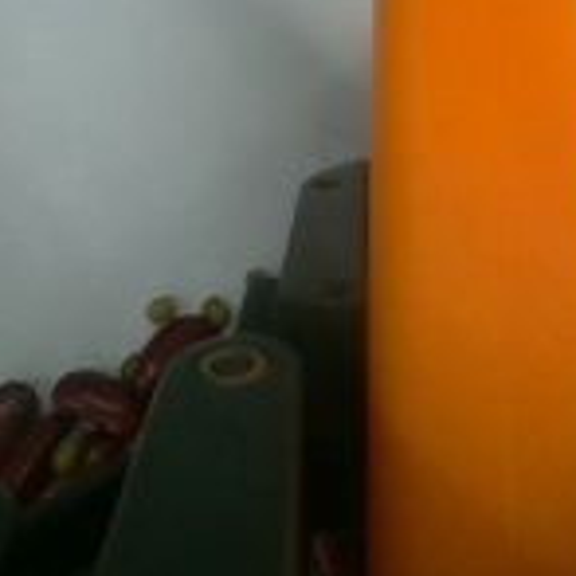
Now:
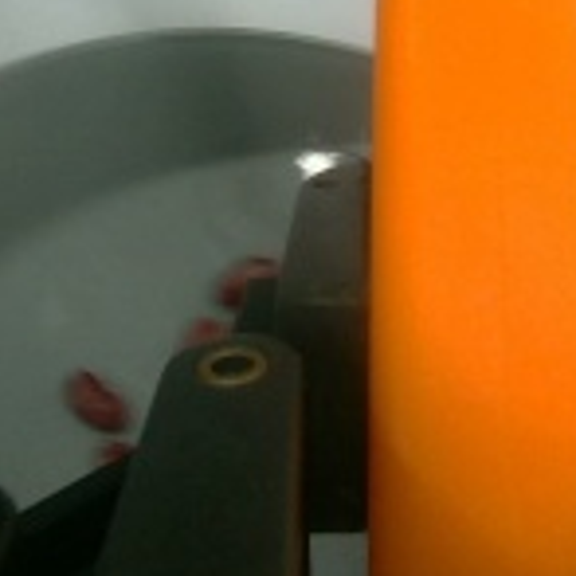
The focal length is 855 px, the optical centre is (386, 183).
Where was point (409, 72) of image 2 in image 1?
moved
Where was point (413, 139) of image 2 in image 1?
moved
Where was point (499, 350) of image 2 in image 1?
moved
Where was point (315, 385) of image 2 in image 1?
on the gripper
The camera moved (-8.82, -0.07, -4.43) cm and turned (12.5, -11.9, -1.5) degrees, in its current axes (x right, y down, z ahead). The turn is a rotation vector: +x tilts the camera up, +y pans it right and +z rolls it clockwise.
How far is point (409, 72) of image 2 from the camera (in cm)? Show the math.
Same point in image 1: it moved, so can't triangulate
Depth: about 8.4 cm
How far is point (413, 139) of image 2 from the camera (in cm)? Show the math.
Same point in image 1: it moved, so can't triangulate
Depth: about 8.1 cm
